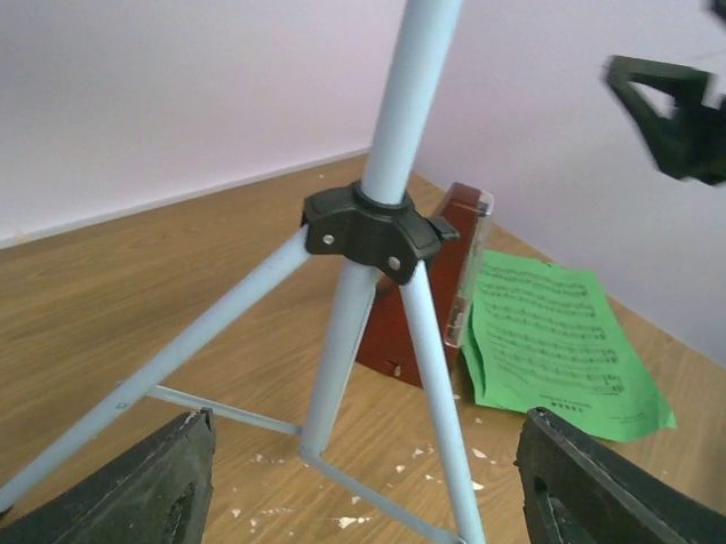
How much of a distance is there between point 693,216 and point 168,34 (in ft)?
2.300

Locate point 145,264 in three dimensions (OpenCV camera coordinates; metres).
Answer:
(-0.243, -0.008, 0.499)

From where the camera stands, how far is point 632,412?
46.6 cm

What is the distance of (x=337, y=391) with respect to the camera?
28.4cm

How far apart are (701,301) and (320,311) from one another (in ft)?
1.796

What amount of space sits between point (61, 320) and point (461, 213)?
381mm

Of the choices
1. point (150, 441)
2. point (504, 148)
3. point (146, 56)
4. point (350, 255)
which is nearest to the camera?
point (150, 441)

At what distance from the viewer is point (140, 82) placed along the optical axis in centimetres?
50.3

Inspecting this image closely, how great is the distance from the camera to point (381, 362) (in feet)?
1.473

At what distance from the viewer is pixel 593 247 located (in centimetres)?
71.0

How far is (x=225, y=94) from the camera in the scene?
58.9 centimetres

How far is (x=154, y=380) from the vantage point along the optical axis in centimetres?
21.8

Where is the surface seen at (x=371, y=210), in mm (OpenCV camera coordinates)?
(3, -26, 190)

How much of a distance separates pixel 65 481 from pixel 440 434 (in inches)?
11.17

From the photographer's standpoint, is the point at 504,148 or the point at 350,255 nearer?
the point at 350,255

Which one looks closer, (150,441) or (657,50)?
(150,441)

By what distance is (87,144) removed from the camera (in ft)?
1.644

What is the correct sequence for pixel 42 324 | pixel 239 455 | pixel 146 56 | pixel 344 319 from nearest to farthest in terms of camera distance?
pixel 344 319 < pixel 239 455 < pixel 42 324 < pixel 146 56

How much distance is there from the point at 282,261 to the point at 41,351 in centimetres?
32.6

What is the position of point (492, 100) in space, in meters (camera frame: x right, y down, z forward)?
(0.212, -0.282, 0.735)

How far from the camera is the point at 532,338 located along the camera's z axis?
1.789 ft

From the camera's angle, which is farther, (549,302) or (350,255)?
(549,302)

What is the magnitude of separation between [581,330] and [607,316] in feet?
0.186
